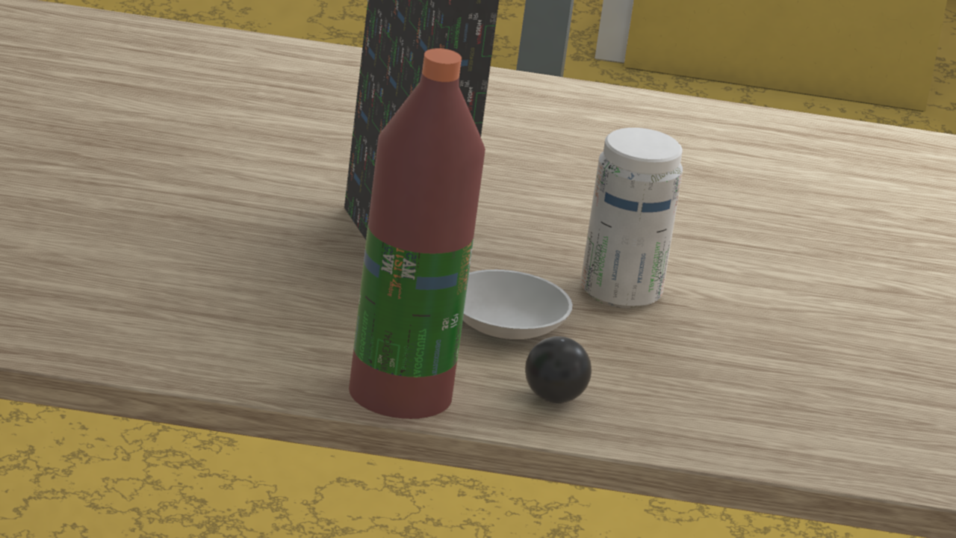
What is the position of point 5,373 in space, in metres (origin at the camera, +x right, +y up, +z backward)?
(-0.393, -0.087, -2.886)

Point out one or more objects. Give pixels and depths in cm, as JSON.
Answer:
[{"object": "bowl", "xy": [514, 304], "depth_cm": 309.1}, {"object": "bottle", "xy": [418, 249], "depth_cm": 282.0}]

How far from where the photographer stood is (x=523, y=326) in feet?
10.03

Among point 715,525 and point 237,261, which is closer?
point 237,261

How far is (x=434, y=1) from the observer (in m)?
2.98

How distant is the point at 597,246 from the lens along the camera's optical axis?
310.4cm

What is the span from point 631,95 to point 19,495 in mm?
1053

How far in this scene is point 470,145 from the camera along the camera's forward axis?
110.35 inches

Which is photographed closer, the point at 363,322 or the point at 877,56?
the point at 363,322

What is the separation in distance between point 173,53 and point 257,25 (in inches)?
81.25

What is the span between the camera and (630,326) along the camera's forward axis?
3091 millimetres

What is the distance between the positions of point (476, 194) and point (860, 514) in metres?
0.41

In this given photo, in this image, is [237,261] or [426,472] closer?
[237,261]

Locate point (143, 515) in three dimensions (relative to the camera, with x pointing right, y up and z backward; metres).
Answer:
(-0.404, -0.297, -4.181)

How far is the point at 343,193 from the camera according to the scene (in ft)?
10.71

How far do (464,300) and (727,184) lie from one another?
58.0cm

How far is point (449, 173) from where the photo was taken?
2793mm

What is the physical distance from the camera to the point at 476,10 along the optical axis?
2.96m
